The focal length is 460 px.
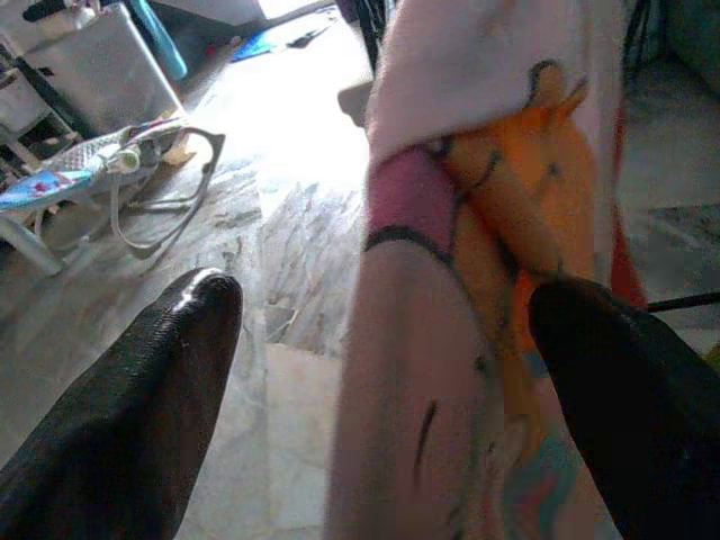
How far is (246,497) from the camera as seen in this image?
2.595 feet

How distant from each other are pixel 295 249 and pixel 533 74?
108.6 centimetres

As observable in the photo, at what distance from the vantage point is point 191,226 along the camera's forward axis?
1405 mm

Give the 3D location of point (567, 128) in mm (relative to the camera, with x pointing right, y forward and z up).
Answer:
(52, 117, 36)

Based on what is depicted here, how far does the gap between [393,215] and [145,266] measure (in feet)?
4.663

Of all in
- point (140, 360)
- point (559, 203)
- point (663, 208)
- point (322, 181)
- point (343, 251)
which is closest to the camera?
point (140, 360)

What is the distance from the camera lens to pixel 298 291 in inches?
41.47

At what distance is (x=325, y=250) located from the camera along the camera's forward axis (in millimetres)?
1118

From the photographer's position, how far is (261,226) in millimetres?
1273

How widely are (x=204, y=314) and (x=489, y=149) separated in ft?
0.195

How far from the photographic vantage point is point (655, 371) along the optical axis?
0.065 m

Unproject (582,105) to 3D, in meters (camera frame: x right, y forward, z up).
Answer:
(0.058, 0.121, 0.044)

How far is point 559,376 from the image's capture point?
8.8cm

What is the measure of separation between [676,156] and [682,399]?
109.7 centimetres

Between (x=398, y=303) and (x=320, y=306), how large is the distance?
94.2 centimetres

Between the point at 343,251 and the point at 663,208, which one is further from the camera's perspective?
the point at 343,251

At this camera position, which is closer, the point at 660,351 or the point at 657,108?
the point at 660,351

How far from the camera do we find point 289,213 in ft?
4.176

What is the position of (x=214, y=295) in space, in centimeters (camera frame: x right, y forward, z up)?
(-2.9, 8.8, -0.5)

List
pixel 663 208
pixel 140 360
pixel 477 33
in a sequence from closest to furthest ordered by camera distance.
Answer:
pixel 140 360, pixel 477 33, pixel 663 208

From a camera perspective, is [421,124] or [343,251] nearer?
[421,124]

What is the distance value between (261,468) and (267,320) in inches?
12.78

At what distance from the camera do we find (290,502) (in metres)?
0.764
